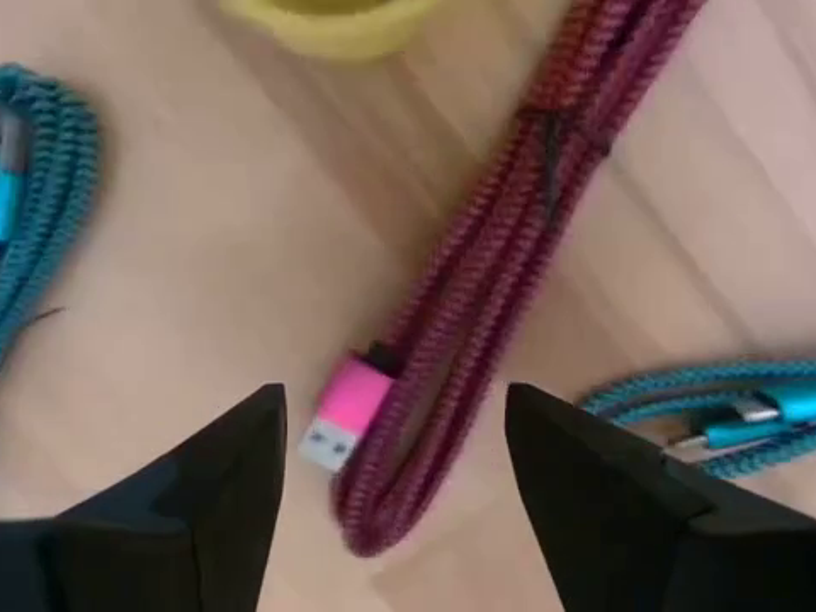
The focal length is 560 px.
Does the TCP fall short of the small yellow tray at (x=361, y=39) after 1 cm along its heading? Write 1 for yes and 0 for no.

1

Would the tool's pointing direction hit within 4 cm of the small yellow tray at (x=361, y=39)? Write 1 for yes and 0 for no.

0

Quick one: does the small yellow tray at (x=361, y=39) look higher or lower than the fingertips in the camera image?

higher

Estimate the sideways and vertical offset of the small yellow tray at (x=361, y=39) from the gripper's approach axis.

0.8 cm left; 6.8 cm up

